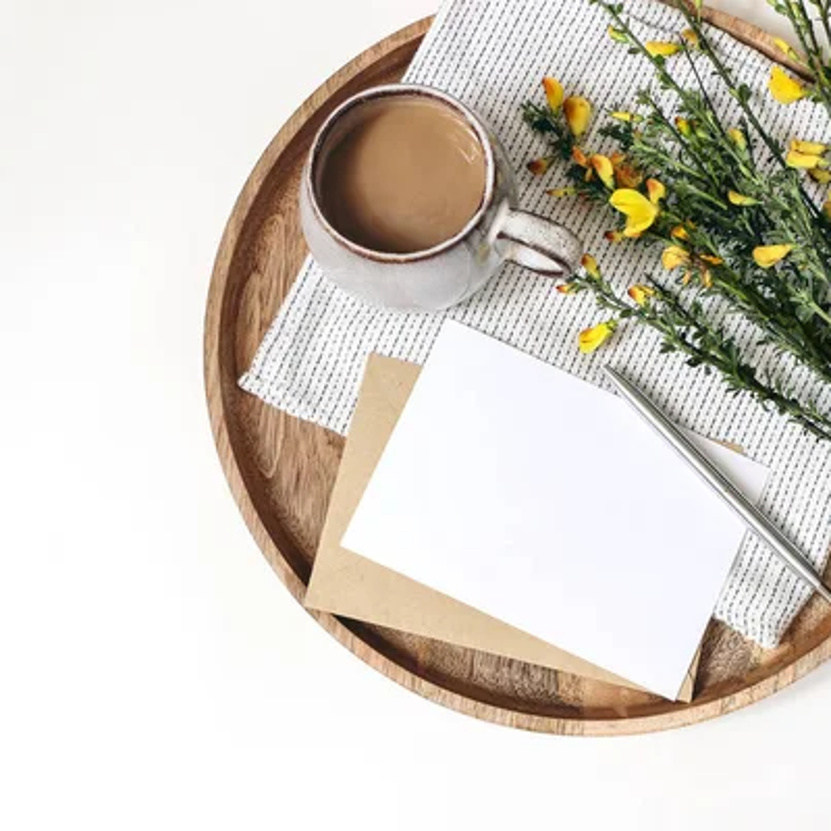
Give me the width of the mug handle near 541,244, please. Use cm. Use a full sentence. The width across the mug handle near 541,244 works out to 2.0 centimeters.
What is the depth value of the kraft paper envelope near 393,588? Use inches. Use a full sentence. The kraft paper envelope near 393,588 lies at roughly 28.9 inches from the camera.
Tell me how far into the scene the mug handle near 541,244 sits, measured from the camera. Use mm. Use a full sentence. From the viewpoint of this photo, the mug handle near 541,244 is 661 millimeters away.
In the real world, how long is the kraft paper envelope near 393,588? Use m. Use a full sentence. In real life, the kraft paper envelope near 393,588 is about 0.186 meters long.
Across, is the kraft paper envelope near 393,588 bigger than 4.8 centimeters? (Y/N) Y
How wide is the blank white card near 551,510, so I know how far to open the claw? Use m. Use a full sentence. The physical width of the blank white card near 551,510 comes out to 0.109 meters.
